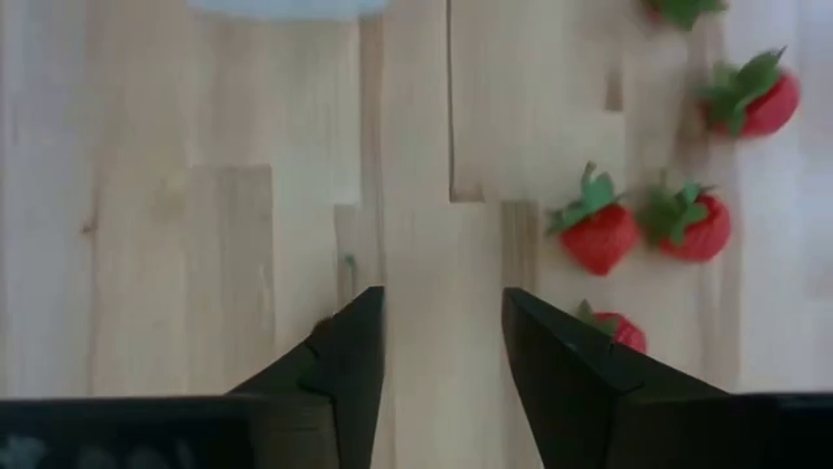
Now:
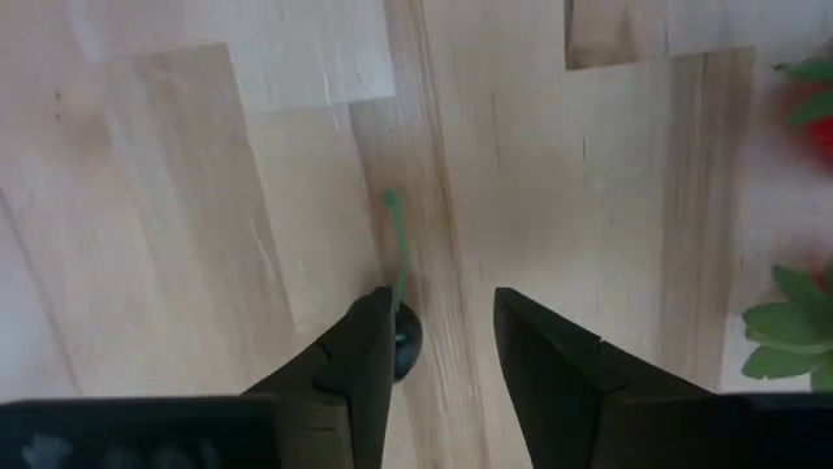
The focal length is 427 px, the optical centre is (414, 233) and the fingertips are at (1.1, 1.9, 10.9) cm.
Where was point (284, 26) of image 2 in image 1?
[306, 161]
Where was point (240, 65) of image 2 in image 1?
[276, 178]
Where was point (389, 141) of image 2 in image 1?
[354, 228]
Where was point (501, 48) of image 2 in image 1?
[418, 187]
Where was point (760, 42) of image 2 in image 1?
[541, 200]
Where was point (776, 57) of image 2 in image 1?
[548, 208]
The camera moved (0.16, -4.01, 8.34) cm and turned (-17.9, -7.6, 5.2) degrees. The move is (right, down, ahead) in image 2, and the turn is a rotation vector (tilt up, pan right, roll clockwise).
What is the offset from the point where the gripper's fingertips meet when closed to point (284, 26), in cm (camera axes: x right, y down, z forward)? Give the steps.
Match in image 1: (306, 161)
Lens distortion: small
Without the rotation = (306, 161) rotated by (17.9, 7.6, -5.2) degrees = (344, 24)
Parallax in x = 344 - 284 = 60 px
Pixels from centre = 344 - 414 = -70 px
Depth = (focal length * move right - pixels from centre * move ahead) / parallax = (427 * 0.16 - (-70) * 8.34) / 60 = (68.32 - (-583.8)) / 60 = 652.12 / 60 = 10.9 cm
Right of the camera = (x - centre x) * depth / focal length = (284 - 414) * 10.9 / 427 = -3.3 cm
Down from the camera = (y - centre y) * depth / focal length = (26 - 233) * 10.9 / 427 = -5.3 cm
From the fingertips = (right, down, depth) - fingertips = (-3.3, -5.3, 10.9) - (1.1, 1.9, 10.9) = (-4.4, -7.2, 0.0) cm
Between the fingers? no
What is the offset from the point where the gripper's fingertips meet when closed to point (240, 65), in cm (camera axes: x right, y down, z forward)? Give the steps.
Match in image 1: (276, 178)
Lens distortion: small
Without the rotation = (276, 178) rotated by (17.9, 7.6, -5.2) degrees = (316, 48)
Parallax in x = 316 - 240 = 76 px
Pixels from centre = 316 - 414 = -98 px
Depth = (focal length * move right - pixels from centre * move ahead) / parallax = (427 * 0.16 - (-98) * 8.34) / 76 = (68.32 - (-817.32)) / 76 = 885.64 / 76 = 11.7 cm
Right of the camera = (x - centre x) * depth / focal length = (240 - 414) * 11.7 / 427 = -4.8 cm
Down from the camera = (y - centre y) * depth / focal length = (65 - 233) * 11.7 / 427 = -4.6 cm
From the fingertips = (right, down, depth) - fingertips = (-4.8, -4.6, 11.7) - (1.1, 1.9, 10.9) = (-5.9, -6.5, 0.8) cm
Between the fingers? no
